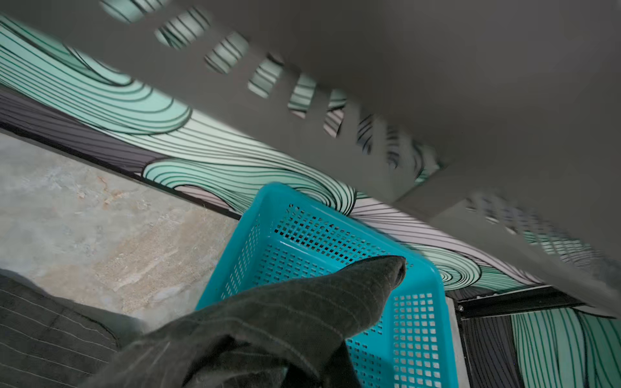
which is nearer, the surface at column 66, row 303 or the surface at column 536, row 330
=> The surface at column 66, row 303.
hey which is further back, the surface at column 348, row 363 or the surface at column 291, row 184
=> The surface at column 291, row 184.
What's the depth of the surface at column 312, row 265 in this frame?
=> 41.3 cm.
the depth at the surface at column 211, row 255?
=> 34.2 cm.
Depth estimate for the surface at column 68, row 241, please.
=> 27.5 cm.
